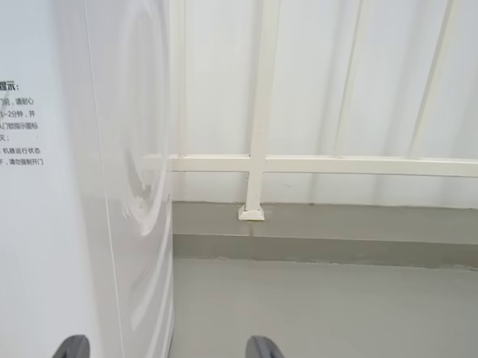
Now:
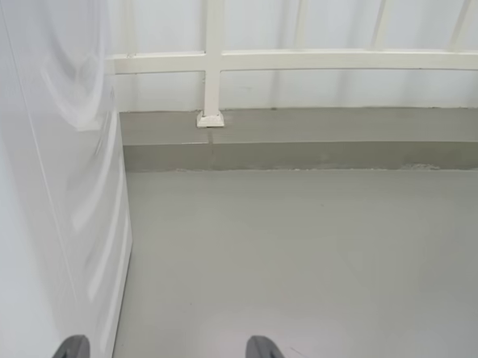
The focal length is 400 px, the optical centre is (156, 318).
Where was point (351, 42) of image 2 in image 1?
[388, 150]
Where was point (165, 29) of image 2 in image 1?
[214, 135]
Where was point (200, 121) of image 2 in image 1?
[242, 214]
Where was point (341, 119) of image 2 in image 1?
[378, 218]
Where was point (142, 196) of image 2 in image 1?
[185, 280]
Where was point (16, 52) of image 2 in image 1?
[107, 189]
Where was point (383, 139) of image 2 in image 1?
[420, 240]
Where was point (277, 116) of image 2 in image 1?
[315, 212]
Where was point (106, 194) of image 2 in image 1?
[157, 288]
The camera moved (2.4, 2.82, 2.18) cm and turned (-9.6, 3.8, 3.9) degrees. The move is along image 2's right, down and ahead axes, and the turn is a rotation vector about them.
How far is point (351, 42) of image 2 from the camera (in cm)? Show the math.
In image 1: (388, 150)
Lens distortion: too large to triangulate
Depth ≈ 89.9 cm
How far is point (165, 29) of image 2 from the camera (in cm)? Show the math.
In image 1: (214, 135)
Lens distortion: too large to triangulate
Depth ≈ 88.0 cm
